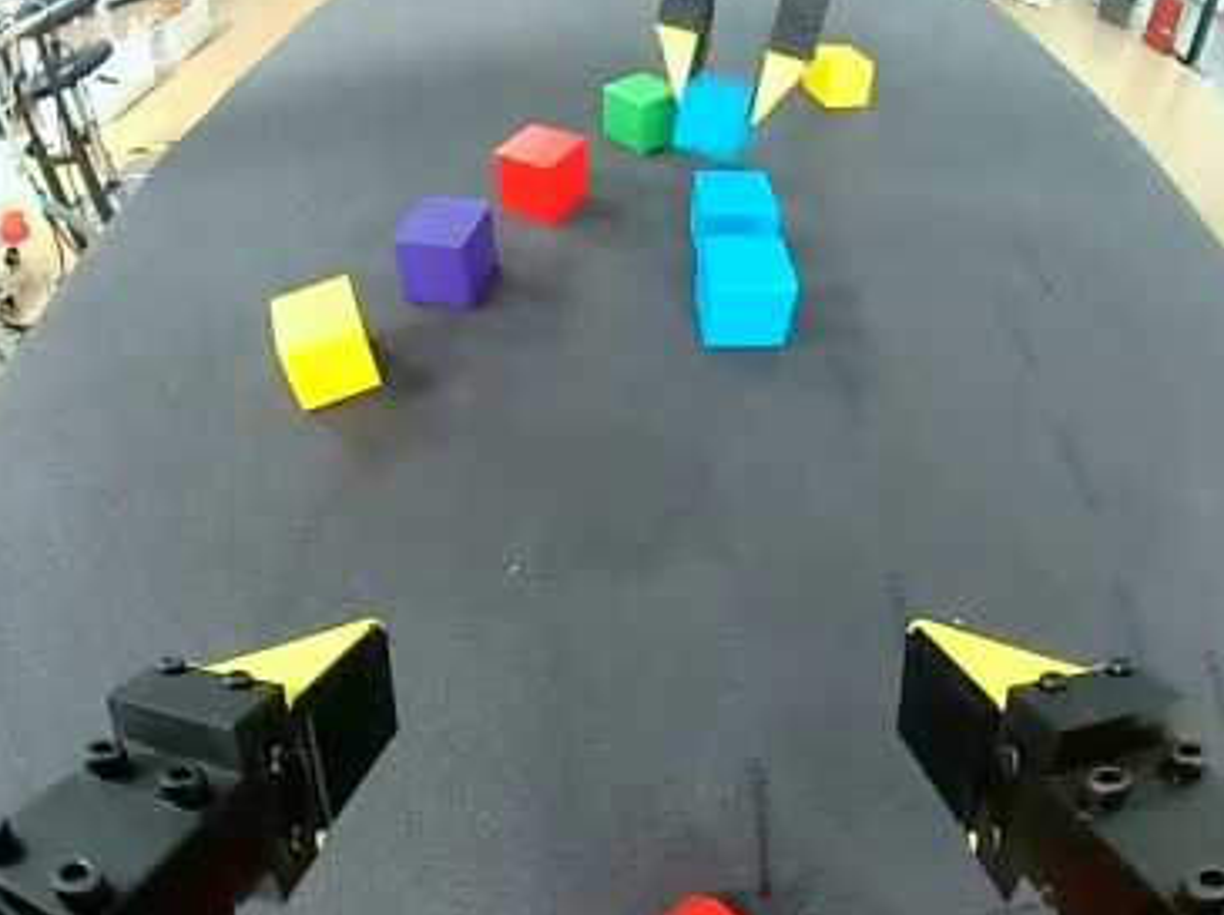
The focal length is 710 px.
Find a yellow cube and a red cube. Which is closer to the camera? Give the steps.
Yellow cube: pixel (320, 326), depth ≈ 21.2 cm
Red cube: pixel (541, 165), depth ≈ 28.2 cm
Compare the depths: 21.2 < 28.2
Closer to the camera: yellow cube
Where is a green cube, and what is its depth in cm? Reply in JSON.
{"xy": [638, 105], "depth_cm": 32.7}
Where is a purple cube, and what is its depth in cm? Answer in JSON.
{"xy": [444, 239], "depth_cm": 24.4}
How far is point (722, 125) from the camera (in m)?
0.309
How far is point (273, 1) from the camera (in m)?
2.893
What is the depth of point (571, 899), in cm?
13.4
